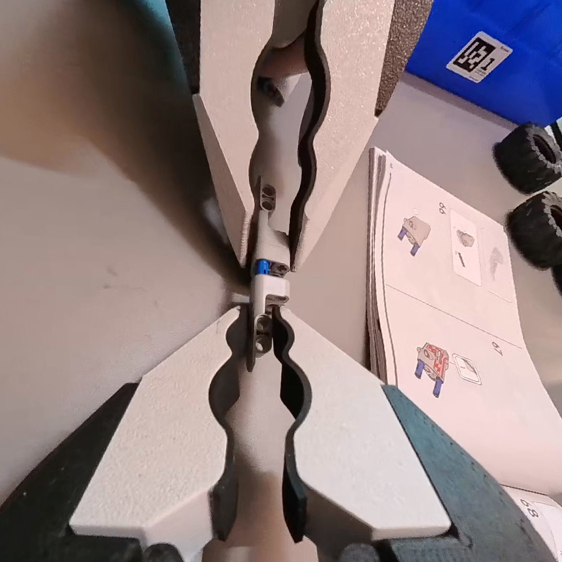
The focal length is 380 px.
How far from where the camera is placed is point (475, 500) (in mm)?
64

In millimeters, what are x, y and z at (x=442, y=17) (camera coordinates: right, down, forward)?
(111, -177, 314)

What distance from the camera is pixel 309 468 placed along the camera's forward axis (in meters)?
0.069

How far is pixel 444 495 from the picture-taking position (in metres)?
0.064

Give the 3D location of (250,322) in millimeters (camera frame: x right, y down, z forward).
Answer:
(-13, 19, 149)

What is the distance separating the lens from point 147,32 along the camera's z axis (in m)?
0.220

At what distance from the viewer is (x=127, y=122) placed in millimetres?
186

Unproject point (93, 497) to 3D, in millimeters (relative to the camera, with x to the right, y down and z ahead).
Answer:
(-33, 39, 60)

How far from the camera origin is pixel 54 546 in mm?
52

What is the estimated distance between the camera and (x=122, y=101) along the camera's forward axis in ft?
0.624

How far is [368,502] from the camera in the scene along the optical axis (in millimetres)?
62

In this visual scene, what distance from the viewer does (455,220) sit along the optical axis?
11.22 inches

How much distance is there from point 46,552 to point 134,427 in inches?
1.08
